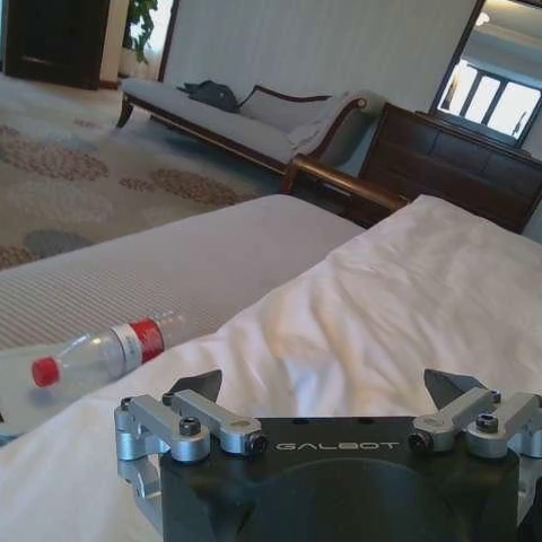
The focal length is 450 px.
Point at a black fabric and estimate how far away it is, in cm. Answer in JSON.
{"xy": [211, 93], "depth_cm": 337.4}
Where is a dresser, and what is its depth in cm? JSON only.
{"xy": [419, 155], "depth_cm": 284.8}
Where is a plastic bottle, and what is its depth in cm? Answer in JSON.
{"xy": [98, 358], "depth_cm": 54.2}
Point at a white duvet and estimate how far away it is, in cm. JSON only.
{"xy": [439, 288], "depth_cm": 78.2}
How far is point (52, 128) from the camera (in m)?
2.75
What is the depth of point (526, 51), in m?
2.83
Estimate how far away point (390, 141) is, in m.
2.90
